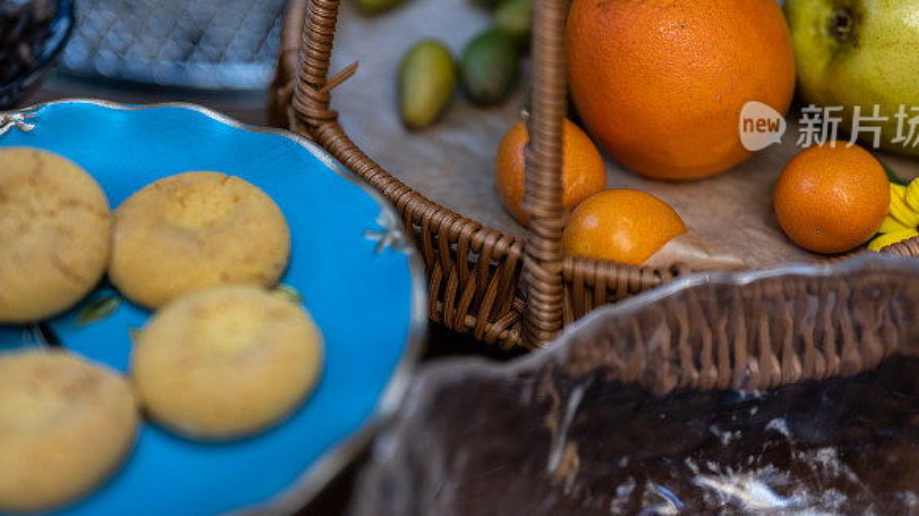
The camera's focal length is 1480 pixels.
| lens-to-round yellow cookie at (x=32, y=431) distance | 36.1 cm |
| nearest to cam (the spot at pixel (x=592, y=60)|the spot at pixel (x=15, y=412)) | The spot at pixel (x=15, y=412) |
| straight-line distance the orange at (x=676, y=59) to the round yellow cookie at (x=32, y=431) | 23.2 cm |
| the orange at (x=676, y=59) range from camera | 47.8 cm |
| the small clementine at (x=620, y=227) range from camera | 46.4 cm |
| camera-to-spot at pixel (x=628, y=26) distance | 48.4 cm |
